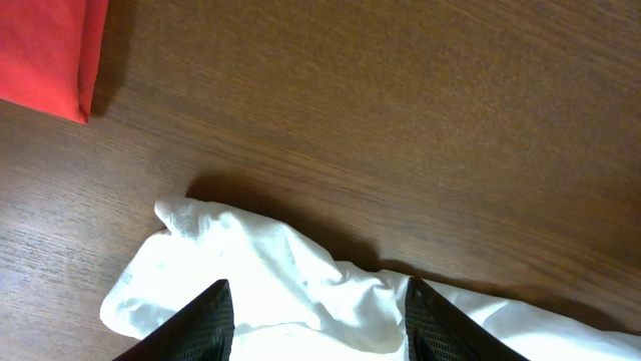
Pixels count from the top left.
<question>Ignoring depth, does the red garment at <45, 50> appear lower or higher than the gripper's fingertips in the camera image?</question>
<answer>In the camera image, the red garment at <45, 50> appears higher than the gripper's fingertips.</answer>
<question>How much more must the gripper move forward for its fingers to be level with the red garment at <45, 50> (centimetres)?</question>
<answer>14 cm or so.</answer>
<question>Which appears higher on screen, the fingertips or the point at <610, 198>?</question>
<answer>In the shot, the point at <610, 198> appears higher than the fingertips.</answer>
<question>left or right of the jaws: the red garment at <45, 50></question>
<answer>left</answer>
